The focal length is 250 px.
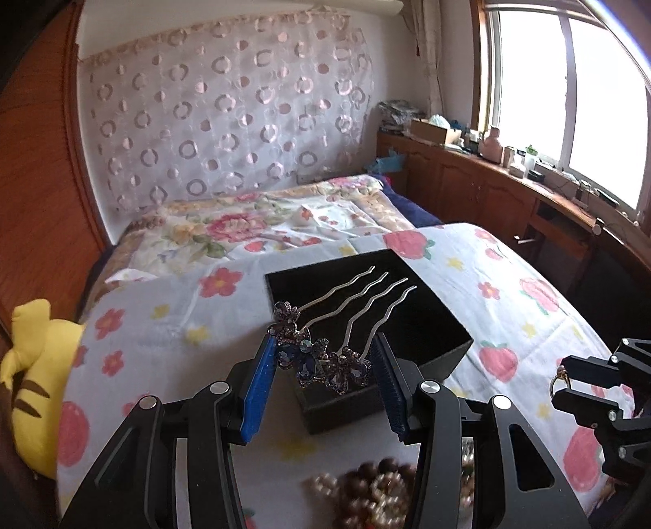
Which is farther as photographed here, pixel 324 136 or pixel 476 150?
pixel 324 136

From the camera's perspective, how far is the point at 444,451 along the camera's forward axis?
4.6cm

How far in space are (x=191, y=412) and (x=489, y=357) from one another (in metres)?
0.249

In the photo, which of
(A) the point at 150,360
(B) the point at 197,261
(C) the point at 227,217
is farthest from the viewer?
(C) the point at 227,217

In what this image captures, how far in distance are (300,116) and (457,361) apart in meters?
2.018

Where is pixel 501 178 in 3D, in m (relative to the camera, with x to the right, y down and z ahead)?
(0.957, -0.530, 1.029)

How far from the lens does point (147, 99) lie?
3.630 ft

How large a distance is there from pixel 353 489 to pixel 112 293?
38.5cm

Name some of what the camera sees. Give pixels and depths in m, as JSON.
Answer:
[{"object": "black box", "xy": [444, 326], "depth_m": 0.179}, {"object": "hair comb", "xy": [326, 354], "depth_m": 0.119}]

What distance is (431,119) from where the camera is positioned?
142.8cm

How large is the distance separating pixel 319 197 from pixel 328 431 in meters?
1.146

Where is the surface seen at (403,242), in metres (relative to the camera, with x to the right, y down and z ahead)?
(0.117, -0.051, 0.358)

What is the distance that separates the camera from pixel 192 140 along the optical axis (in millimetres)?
1472

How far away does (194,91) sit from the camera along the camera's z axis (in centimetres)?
124.4

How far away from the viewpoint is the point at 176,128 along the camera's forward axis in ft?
4.468

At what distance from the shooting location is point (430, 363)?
138mm

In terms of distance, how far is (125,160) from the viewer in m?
1.299

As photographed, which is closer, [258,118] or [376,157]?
[258,118]
